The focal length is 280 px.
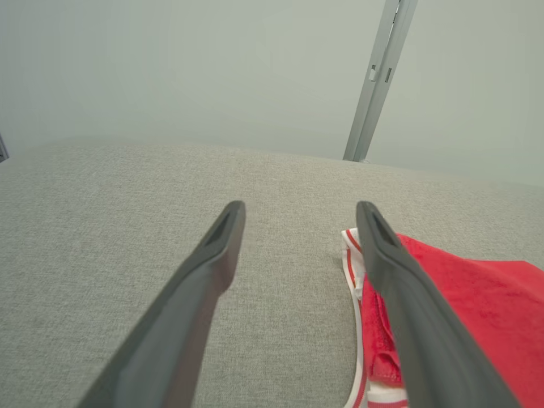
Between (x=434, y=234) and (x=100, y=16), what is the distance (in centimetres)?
73.0

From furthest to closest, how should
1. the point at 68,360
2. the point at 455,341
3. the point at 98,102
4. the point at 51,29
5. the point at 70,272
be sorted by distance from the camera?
the point at 98,102
the point at 51,29
the point at 70,272
the point at 68,360
the point at 455,341

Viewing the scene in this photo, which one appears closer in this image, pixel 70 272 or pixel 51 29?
pixel 70 272

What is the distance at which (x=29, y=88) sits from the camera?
64.5cm

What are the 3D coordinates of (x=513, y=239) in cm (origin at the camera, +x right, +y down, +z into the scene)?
(30.8, 4.6, 32.4)

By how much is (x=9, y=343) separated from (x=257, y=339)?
0.157m

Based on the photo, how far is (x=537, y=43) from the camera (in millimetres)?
562

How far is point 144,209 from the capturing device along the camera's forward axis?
0.943 ft

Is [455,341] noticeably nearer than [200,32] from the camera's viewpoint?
Yes

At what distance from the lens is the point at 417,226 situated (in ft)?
1.043

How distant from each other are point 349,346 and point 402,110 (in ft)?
2.141

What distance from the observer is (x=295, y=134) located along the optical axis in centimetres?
73.3

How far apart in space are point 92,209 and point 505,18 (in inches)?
33.38

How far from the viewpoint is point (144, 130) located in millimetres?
713

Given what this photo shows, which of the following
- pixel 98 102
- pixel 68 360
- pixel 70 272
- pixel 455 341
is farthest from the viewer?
pixel 98 102

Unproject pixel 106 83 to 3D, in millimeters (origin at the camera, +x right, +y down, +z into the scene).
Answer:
(-380, -279, 641)

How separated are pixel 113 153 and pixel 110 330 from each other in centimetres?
26.4

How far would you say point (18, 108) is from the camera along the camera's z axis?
67.1 centimetres

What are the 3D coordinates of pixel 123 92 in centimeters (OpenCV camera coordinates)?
(-34.7, -26.3, 65.6)

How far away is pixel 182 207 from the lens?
0.296 m

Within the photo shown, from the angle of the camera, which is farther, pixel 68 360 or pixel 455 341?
pixel 68 360

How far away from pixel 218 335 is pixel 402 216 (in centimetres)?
25.1

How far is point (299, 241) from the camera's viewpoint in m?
0.275
